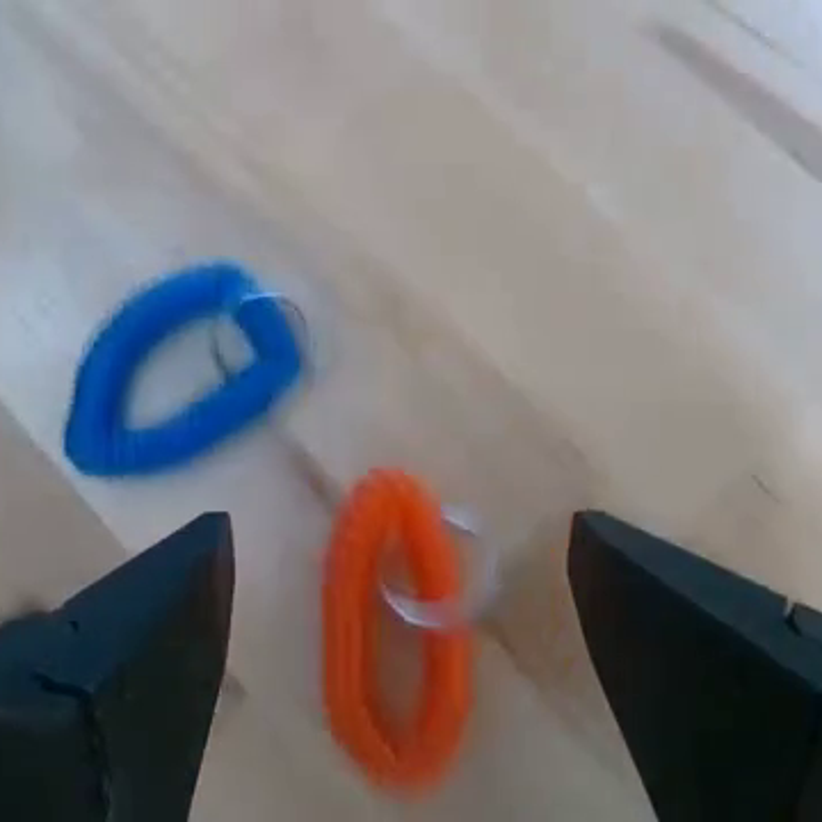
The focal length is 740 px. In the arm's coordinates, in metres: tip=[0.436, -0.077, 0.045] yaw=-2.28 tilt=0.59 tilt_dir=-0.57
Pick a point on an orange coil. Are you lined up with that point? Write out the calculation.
Orange coil: at (389, 521)
Where the gripper would land: (419, 546)
Error right in the picture ≈ -0.006 m
Error up in the picture ≈ 0.004 m
Picture right, in the arm's axes = (cos(yaw), sin(yaw)) = (cos(-2.28), sin(-2.28)) = (-0.651, -0.759)
Picture up, in the arm's axes = (-sin(yaw), cos(yaw)) = (0.759, -0.651)
Move = error right · picture right + error up · picture up = -0.006 · (-0.651, -0.759) + 0.004 · (0.759, -0.651) = (0.007, 0.002) m
Target = tip + move = (0.436, -0.077) + (0.007, 0.002) = (0.443, -0.075) m
Length of the move = √(0.007² + 0.002²) = 0.007 m
Lined up (within 0.02 m)? 0.007 < 0.02, so yes
